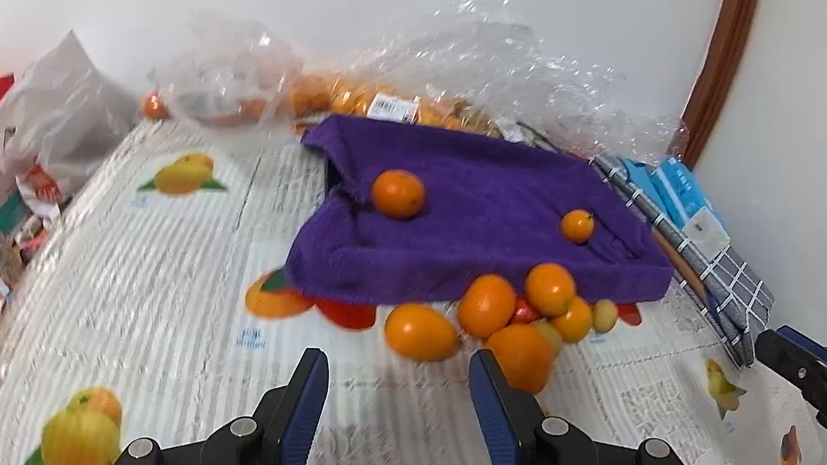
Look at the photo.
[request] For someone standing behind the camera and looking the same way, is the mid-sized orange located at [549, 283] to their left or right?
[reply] right
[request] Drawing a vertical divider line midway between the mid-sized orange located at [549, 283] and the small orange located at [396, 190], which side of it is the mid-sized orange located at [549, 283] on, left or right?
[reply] right
